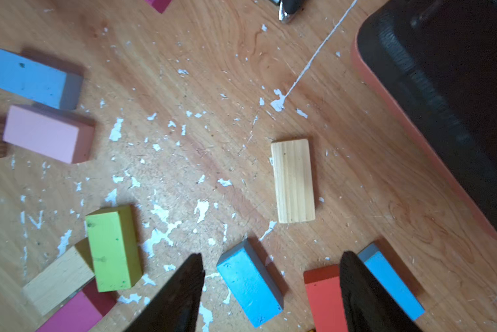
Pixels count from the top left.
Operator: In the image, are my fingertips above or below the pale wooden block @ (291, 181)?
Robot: below
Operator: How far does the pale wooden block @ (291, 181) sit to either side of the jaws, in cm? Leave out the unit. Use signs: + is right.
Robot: 1.4
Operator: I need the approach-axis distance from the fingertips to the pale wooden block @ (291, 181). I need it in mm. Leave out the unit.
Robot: 80
